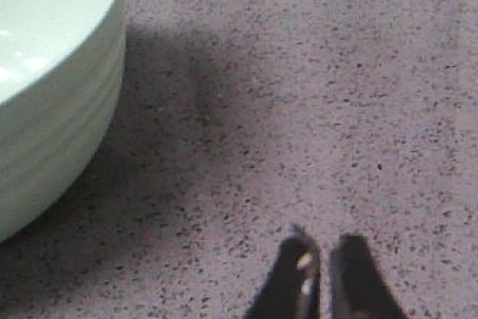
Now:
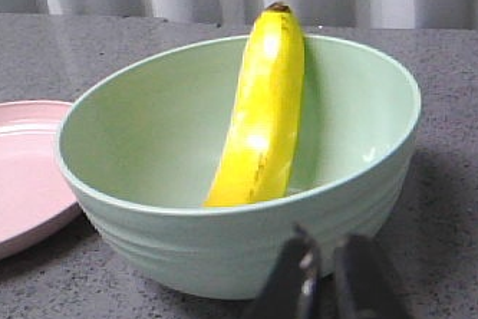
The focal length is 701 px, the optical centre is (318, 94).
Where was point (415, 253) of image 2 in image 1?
[156, 162]
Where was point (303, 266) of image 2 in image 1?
on the gripper
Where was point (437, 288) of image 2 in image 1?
[183, 200]
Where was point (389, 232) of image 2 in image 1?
[123, 141]
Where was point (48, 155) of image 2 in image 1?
out of view
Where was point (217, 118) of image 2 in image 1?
out of view
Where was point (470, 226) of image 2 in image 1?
[220, 115]
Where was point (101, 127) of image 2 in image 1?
out of view
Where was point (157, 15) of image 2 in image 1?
out of view
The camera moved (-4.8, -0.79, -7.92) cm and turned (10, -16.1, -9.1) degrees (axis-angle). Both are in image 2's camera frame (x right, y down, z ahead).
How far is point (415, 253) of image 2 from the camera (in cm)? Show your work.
Match in image 1: (156, 162)
Lens distortion: small
Without the rotation = (156, 162) rotated by (-10, 16.1, 9.1) degrees = (335, 274)
Parallax in x = 335 - 415 = -80 px
Pixels from centre = 335 - 318 = 17 px
Depth = (focal length * move right - pixels from centre * move ahead) / parallax = (701 * (-4.8) - 17 * (-7.92)) / (-80) = (-3364.8 - (-134.64)) / (-80) = -3230.16 / (-80) = 40.4 cm
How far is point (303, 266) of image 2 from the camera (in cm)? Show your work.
Match in image 1: it moves with the camera, so can't triangulate
Depth by eye ~ 10.1 cm
